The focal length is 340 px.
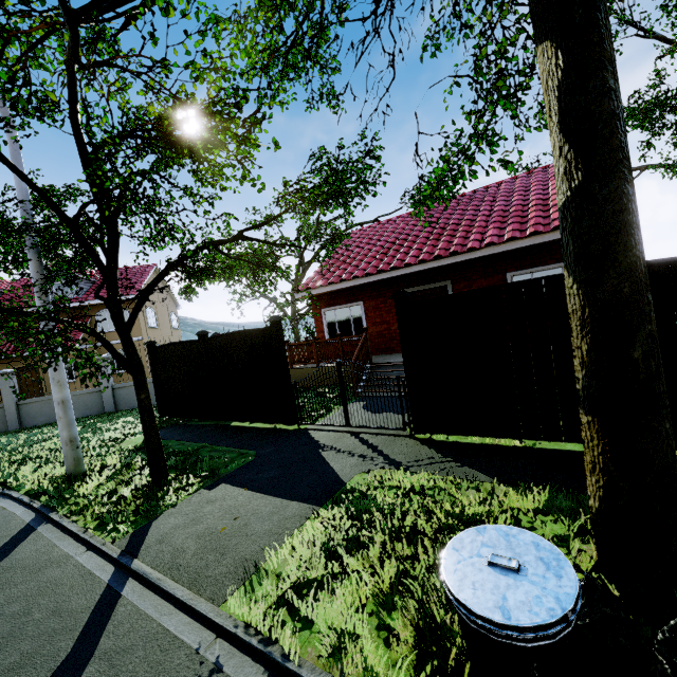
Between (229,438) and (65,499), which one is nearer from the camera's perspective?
(65,499)

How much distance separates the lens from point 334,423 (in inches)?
306

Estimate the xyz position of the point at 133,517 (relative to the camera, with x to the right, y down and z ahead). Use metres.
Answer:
(-3.05, 2.67, 5.05)

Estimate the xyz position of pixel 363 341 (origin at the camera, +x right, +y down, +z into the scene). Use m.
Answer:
(0.77, 0.08, 10.52)

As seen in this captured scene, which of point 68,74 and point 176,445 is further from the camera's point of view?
point 176,445

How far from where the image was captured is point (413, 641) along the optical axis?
8.16 feet

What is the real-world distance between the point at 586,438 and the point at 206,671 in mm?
3354

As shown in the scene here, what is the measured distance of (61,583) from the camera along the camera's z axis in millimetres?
3816

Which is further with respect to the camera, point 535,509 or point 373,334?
point 373,334

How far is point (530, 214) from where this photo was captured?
992cm

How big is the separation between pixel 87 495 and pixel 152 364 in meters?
5.93

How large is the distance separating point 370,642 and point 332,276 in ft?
38.6

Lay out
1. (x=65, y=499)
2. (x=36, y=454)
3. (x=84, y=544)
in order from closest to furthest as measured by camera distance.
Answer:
(x=84, y=544) < (x=65, y=499) < (x=36, y=454)

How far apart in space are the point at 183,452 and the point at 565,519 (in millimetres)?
7002

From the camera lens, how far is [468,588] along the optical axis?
174 centimetres

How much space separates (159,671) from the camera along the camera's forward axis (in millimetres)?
2588

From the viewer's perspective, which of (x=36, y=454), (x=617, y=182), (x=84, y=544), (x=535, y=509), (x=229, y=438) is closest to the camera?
(x=617, y=182)

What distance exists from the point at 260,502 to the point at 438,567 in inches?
104

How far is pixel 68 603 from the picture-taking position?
3.47 m

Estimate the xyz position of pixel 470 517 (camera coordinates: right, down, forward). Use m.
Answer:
(1.41, 1.93, 3.63)

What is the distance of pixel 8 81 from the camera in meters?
4.19

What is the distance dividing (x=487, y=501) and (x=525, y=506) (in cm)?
39

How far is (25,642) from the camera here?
9.98ft
